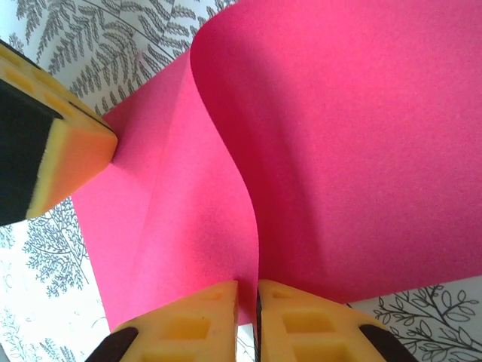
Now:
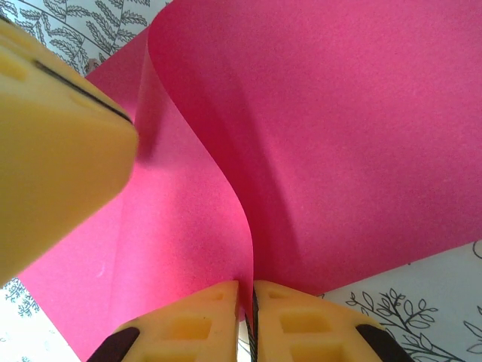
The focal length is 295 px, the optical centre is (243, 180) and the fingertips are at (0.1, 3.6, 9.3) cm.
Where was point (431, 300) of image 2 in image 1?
[471, 292]
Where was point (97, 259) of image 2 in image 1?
[128, 237]
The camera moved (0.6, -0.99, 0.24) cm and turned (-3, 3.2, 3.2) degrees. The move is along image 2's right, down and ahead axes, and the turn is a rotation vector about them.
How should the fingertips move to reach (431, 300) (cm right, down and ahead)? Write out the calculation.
In image 1: (471, 292)
Lens distortion: small
With the camera's turn undone = (471, 292) rotated by (3, -3.2, -3.2) degrees = (447, 259)
Shift in y = 259 - 300 = -41 px
Pixels from centre = 259 - 180 = 79 px
Depth = (focal length * move down - pixels from centre * move ahead) / shift = (295 * (-0.99) - 79 * 0.24) / (-41) = (-292.05 - 18.96) / (-41) = -311.01 / (-41) = 7.6 cm
Right of the camera = (x - centre x) * depth / focal length = (431 - 243) * 7.6 / 295 = 4.8 cm
Down from the camera = (y - centre y) * depth / focal length = (300 - 180) * 7.6 / 295 = 3.1 cm
From the fingertips = (right, down, depth) - fingertips = (4.8, 3.1, 7.6) - (0.1, 3.6, 9.3) = (4.7, -0.5, -1.7) cm
Between the fingers? maybe
